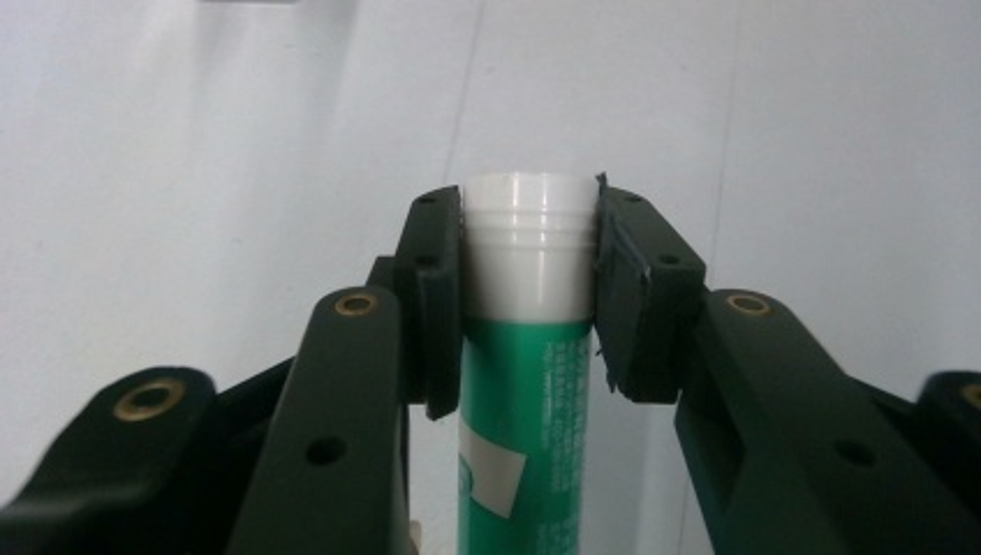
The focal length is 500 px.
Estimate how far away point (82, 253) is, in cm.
21.1
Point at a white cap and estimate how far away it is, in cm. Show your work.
Position in the image: (528, 211)
Edge pixels: (530, 174), (530, 322)
Apparent size = 322 - 174 = 148 px
Actual size: about 2.8 cm
Depth = focal length * actual size / apparent size = 500 * 2.8 / 148 = 9.5 cm
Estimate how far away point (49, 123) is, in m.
0.230
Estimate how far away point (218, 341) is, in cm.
18.8
